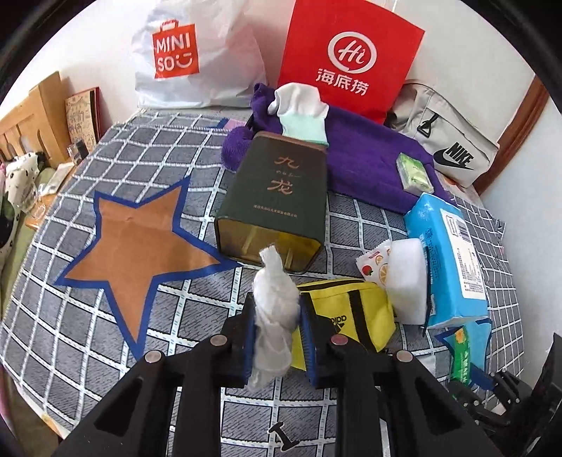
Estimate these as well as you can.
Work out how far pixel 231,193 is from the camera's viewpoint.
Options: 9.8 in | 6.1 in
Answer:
6.1 in
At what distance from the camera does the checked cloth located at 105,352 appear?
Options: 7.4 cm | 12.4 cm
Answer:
12.4 cm
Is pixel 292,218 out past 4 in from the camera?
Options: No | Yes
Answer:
Yes
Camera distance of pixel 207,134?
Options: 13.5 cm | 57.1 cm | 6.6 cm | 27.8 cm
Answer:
27.8 cm
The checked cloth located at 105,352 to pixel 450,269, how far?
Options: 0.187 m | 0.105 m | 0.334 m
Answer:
0.334 m
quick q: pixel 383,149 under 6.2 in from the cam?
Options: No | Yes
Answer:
No
